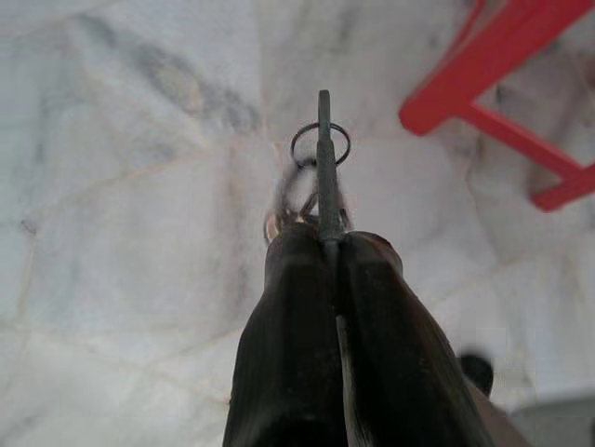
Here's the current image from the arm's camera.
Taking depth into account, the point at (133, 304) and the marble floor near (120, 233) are 5 inches apart.
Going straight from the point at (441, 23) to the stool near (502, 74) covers 15 inches.
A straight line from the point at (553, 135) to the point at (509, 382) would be 20 inches long.
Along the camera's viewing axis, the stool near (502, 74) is 19 inches out.
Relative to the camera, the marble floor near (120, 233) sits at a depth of 25 inches.
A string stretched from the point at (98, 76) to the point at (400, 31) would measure 23 inches.
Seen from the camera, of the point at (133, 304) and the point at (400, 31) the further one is the point at (400, 31).
